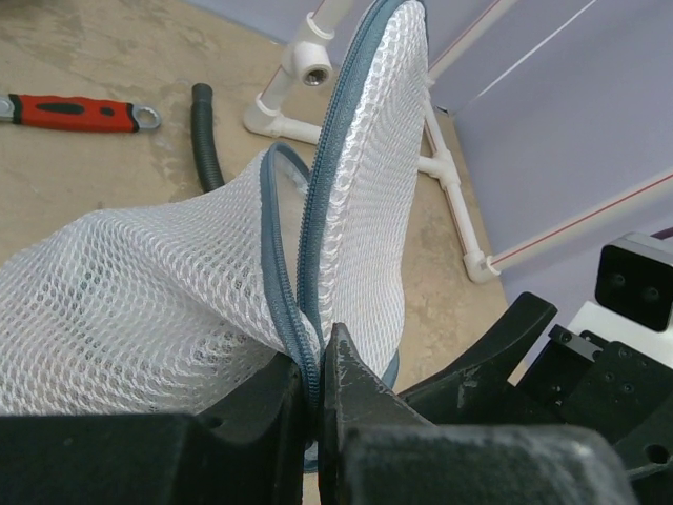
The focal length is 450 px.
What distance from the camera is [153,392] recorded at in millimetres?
125

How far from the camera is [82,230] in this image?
5.82 inches

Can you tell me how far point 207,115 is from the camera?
1.722ft

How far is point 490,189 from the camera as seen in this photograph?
866 mm

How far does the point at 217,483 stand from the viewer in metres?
0.044

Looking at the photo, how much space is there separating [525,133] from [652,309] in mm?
664

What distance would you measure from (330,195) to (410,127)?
57 millimetres

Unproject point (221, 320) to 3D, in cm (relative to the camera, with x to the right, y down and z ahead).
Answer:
(-3.2, 1.9, 12.8)

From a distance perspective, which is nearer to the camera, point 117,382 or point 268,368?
point 268,368

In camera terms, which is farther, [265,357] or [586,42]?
[586,42]

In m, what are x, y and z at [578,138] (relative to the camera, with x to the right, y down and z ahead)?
(0.402, -0.189, 0.736)

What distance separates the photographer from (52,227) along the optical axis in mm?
401

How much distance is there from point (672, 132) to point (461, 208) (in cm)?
31.3

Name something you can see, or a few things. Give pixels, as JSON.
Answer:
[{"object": "mesh laundry bag", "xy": [146, 305]}]

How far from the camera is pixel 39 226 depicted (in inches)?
15.56

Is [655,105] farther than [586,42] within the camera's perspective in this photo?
No

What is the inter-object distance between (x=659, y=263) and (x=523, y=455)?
0.241 m

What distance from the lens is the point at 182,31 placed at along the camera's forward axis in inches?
23.11
